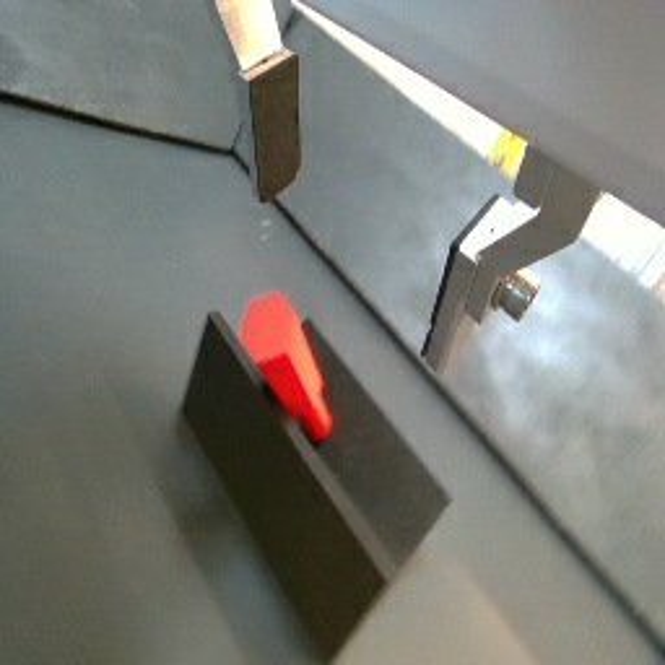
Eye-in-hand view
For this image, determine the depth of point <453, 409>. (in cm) I'd say 36.9 centimetres.
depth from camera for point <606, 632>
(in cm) Around 27.2 centimetres.
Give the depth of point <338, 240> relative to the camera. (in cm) Roughly 44.2 centimetres.
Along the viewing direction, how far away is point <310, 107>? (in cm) It's 51.7 centimetres away.
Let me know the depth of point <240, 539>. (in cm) It's roughly 18.5 centimetres from the lens.
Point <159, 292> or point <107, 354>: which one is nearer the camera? point <107, 354>
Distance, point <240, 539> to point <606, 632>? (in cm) My estimate is 25.8 centimetres.
